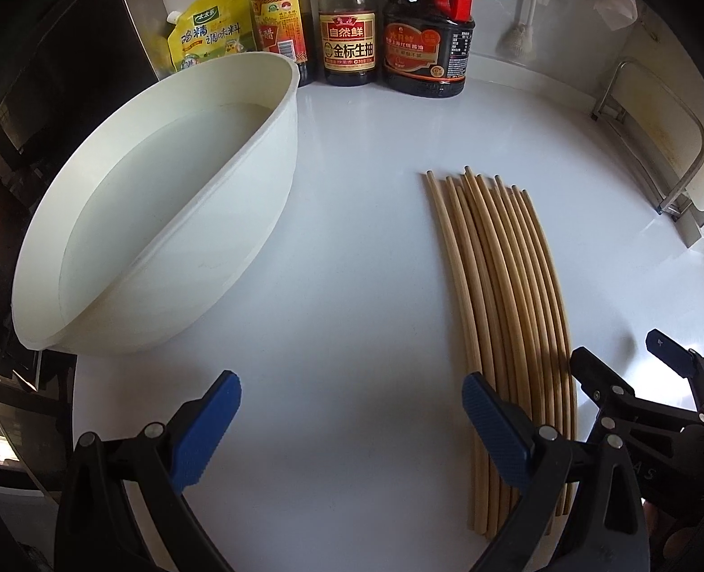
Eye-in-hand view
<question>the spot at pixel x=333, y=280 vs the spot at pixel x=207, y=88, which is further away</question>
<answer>The spot at pixel x=207, y=88 is the more distant one.</answer>
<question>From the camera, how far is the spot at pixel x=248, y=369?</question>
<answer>Its depth is about 13.9 centimeters.</answer>
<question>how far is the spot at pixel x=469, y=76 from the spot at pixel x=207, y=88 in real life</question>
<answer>I'd say 34.2 centimeters.</answer>
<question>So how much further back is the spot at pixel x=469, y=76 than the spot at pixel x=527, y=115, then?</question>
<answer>4.0 centimeters.</answer>
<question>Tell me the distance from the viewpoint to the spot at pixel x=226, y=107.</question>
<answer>22.0 centimeters or so.</answer>
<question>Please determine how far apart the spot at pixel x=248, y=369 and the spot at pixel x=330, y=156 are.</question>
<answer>Close to 17.0 centimeters.</answer>
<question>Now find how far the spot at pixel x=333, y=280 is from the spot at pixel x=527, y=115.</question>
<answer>Best guess: 32.7 centimeters.</answer>
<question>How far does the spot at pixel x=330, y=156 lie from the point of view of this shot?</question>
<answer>20.7 centimeters or so.</answer>
